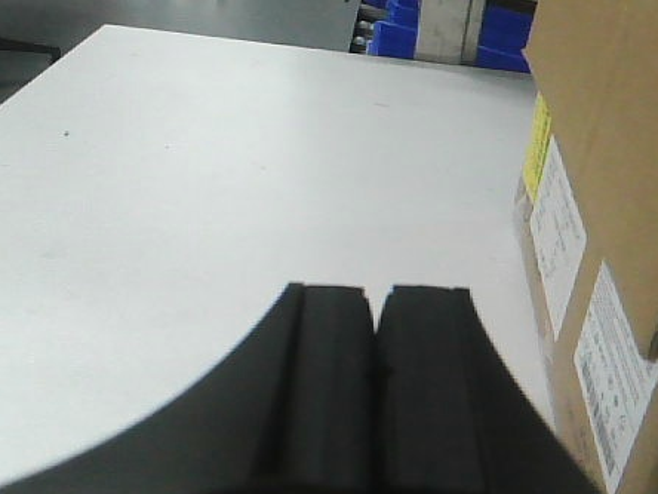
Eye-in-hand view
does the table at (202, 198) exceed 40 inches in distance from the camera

No.

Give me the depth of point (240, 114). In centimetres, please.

It's roughly 57.8 centimetres from the lens.

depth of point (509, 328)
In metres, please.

0.380 metres from the camera.

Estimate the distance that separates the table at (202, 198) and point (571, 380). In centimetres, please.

It's about 25.9 centimetres.

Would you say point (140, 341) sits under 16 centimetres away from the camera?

No.

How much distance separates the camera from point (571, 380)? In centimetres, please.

Somewhere near 30.0 centimetres.

